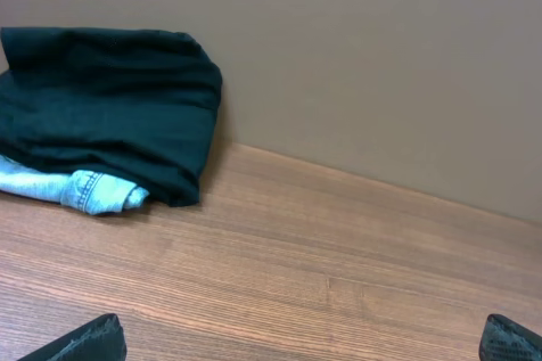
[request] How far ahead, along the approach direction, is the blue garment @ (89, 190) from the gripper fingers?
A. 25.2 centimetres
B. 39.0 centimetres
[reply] A
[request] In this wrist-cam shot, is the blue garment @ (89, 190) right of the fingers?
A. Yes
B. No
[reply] B
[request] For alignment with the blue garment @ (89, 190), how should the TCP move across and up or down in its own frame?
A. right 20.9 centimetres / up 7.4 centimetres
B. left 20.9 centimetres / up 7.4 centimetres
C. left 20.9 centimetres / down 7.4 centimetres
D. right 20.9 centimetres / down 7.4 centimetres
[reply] C
